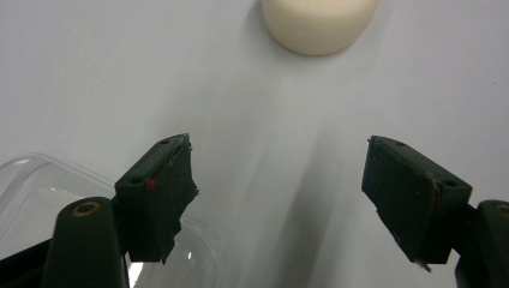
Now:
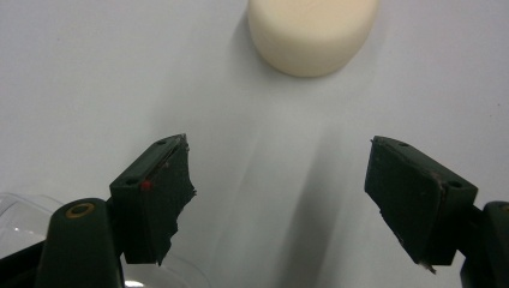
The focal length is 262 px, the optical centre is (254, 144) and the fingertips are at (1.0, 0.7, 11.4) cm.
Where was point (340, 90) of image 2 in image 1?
[345, 70]
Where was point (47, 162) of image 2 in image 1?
[71, 130]
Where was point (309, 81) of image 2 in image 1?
[316, 59]
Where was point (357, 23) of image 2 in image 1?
[363, 0]
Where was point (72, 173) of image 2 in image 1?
[94, 141]
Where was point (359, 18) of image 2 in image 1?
out of view
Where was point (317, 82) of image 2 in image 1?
[324, 61]
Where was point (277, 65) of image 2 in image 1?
[286, 43]
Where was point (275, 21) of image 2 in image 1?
out of view
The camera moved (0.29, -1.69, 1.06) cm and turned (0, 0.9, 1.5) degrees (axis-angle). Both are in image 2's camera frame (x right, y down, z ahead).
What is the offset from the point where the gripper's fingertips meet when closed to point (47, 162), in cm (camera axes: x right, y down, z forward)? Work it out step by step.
Match in image 1: (71, 130)
Lens distortion: small
With the camera's turn undone = (71, 130) rotated by (0, -0.9, -1.5) degrees = (64, 135)
Disparity in y = 135 - 162 = -27 px
Pixels from centre = 135 - 144 = -9 px
Depth = (focal length * move down - pixels from centre * move ahead) / disparity = (262 * (-1.69) - (-9) * 1.06) / (-27) = (-442.78 - (-9.54)) / (-27) = -433.24 / (-27) = 16.0 cm
Right of the camera ≈ -12.8 cm
Down from the camera ≈ 1.1 cm
From the fingertips = (right, down, depth) - fingertips = (-12.8, 1.1, 16.0) - (1.0, 0.7, 11.4) = (-13.8, 0.4, 4.6) cm
Between the fingers? no
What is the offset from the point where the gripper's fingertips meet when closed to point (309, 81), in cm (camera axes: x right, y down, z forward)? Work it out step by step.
Match in image 1: (316, 59)
Lens distortion: small
With the camera's turn undone = (316, 59) rotated by (0, -0.9, -1.5) degrees = (309, 58)
Disparity in y = 58 - 81 = -23 px
Pixels from centre = 58 - 144 = -86 px
Depth = (focal length * move down - pixels from centre * move ahead) / disparity = (262 * (-1.69) - (-86) * 1.06) / (-23) = (-442.78 - (-91.16)) / (-23) = -351.62 / (-23) = 15.3 cm
Right of the camera = (x - centre x) * depth / focal length = (309 - 254) * 15.3 / 262 = 3.2 cm
Down from the camera = (y - centre y) * depth / focal length = (81 - 144) * 15.3 / 262 = -3.7 cm
From the fingertips = (right, down, depth) - fingertips = (3.2, -3.7, 15.3) - (1.0, 0.7, 11.4) = (2.2, -4.4, 3.9) cm
Between the fingers? no
